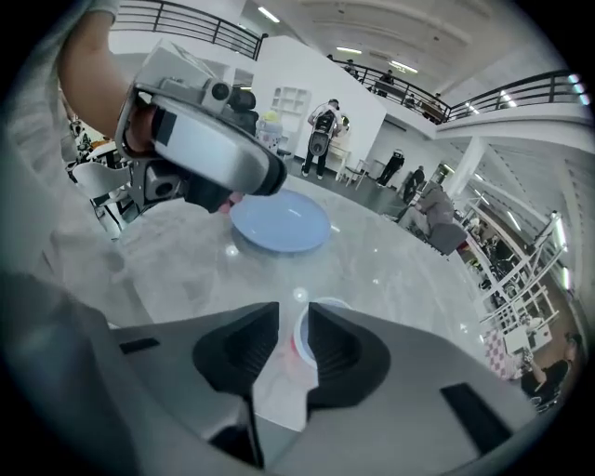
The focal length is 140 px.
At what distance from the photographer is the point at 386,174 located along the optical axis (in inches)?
177.63

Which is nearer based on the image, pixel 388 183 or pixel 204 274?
pixel 204 274

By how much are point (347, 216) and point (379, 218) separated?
0.183m

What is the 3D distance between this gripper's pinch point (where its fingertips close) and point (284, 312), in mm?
126

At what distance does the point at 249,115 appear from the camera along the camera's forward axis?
3.484 feet

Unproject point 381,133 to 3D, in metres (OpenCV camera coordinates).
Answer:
(3.161, -3.721, 4.050)

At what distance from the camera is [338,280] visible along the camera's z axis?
27.7 cm

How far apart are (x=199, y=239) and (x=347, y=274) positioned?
32.6 centimetres

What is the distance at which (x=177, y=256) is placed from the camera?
21.7 centimetres

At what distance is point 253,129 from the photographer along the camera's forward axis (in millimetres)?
1164

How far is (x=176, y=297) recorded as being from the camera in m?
0.170

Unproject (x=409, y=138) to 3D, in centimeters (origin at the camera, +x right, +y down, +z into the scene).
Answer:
(412.6, -345.6, 367.4)

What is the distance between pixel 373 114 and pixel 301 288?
409.6 cm

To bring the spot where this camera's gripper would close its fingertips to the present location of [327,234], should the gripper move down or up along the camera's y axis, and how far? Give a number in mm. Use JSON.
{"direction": "up", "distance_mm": 51}

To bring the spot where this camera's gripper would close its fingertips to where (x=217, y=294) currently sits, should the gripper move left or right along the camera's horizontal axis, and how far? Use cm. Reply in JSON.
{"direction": "left", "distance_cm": 12.0}

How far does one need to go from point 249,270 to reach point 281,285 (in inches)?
2.53

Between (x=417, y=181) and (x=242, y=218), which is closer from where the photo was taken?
(x=242, y=218)

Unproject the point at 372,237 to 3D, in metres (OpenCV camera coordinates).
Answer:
(0.250, 0.013, 0.428)

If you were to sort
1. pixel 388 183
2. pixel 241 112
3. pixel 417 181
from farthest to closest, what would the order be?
pixel 388 183
pixel 417 181
pixel 241 112

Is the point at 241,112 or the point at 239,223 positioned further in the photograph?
the point at 241,112

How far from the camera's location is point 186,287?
187 mm

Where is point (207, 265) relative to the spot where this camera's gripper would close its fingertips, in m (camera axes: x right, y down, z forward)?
(-0.154, 0.005, 0.120)

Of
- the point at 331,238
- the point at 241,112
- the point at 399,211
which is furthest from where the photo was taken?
the point at 399,211

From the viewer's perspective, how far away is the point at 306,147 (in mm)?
3572

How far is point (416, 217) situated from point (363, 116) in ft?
9.048

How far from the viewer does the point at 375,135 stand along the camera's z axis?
2.706 m

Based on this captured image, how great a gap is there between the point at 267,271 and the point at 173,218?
270 mm
